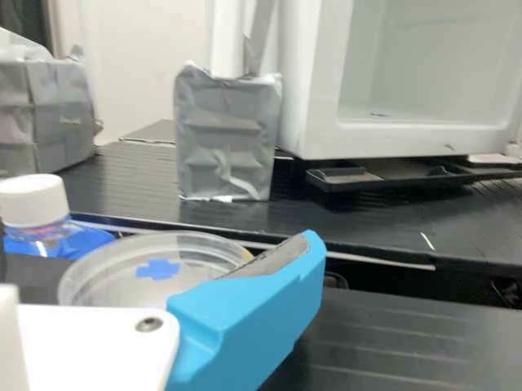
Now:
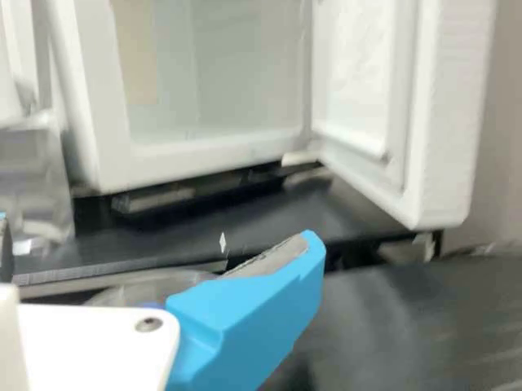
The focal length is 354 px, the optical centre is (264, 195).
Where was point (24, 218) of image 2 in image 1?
[231, 172]
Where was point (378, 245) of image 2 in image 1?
out of view
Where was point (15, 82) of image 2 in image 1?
[243, 39]
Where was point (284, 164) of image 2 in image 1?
[475, 163]
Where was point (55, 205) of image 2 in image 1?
[260, 165]
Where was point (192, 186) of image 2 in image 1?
[380, 170]
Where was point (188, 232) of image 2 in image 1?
[382, 219]
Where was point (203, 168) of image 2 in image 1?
[394, 152]
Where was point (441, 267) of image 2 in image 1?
out of view
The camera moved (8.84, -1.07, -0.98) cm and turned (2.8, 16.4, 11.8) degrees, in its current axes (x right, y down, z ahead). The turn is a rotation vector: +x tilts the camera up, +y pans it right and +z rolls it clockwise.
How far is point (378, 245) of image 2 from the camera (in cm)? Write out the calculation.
Match in image 1: out of view, so can't triangulate
Depth by eye ≈ 33.9 cm
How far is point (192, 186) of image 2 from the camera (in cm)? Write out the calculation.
Match in image 1: (380, 170)
Lens distortion: small
Without the rotation = (380, 170) rotated by (-2.8, -16.4, -11.8) degrees = (270, 176)
Shift in x = 270 − 192 = 78 px
Pixels from centre = 270 − 264 = 6 px
Depth = (focal length × move right − pixels from centre × move ahead) ÷ shift = (354 × 8.84 − 6 × (-0.98)) ÷ 78 = (3129.36 − (-5.88)) ÷ 78 = 3135.24 ÷ 78 = 40.2 cm
